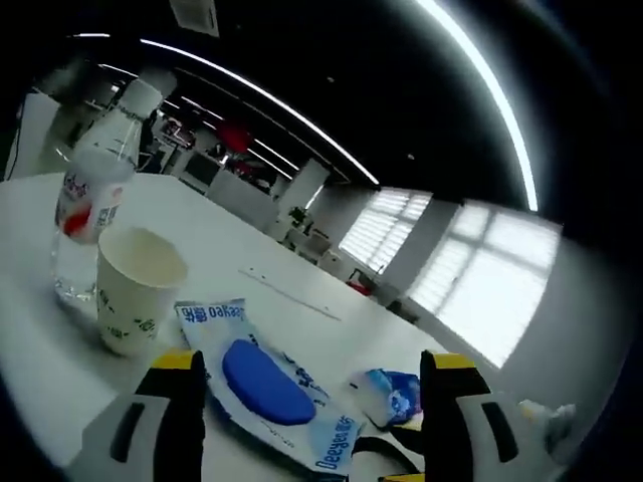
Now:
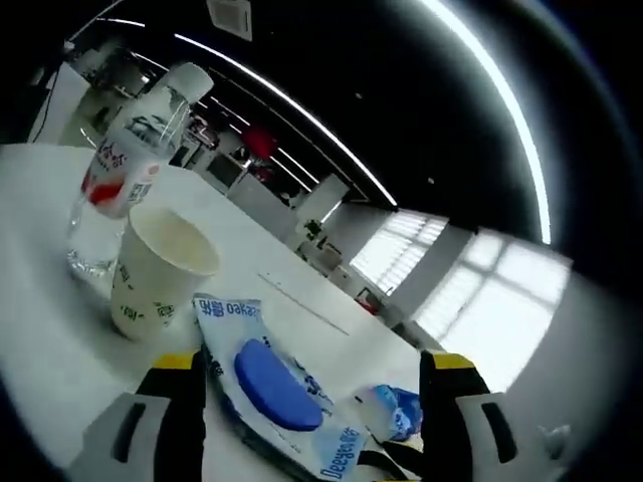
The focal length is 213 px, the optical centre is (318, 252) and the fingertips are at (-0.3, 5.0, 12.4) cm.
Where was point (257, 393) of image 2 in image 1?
[247, 392]
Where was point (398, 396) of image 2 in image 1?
[392, 379]
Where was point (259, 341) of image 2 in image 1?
[246, 340]
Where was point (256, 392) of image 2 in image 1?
[246, 391]
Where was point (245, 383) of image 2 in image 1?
[234, 383]
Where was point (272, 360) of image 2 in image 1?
[260, 358]
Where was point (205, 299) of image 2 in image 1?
[187, 307]
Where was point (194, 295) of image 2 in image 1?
[176, 304]
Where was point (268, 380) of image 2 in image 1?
[257, 378]
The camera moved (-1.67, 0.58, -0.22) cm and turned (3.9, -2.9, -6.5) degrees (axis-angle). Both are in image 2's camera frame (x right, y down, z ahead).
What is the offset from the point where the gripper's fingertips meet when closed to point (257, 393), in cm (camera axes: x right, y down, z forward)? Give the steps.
Same point in image 1: (247, 392)
Lens distortion: too large to triangulate
Estimated depth ~ 13.7 cm
Right of the camera ~ -4.8 cm
Down from the camera ~ 11.1 cm
Offset = (right, down, depth) - fingertips = (-4.8, 11.1, 13.7) - (-0.3, 5.0, 12.4) = (-4.5, 6.1, 1.3) cm
Between the fingers? no
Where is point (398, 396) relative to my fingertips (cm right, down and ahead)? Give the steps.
Same point in image 1: (392, 379)
Lens distortion: too large to triangulate
Estimated depth ~ 23.5 cm
Right of the camera ~ 11.2 cm
Down from the camera ~ 20.2 cm
Offset = (right, down, depth) - fingertips = (11.2, 20.2, 23.5) - (-0.3, 5.0, 12.4) = (11.5, 15.2, 11.1) cm
Between the fingers? no
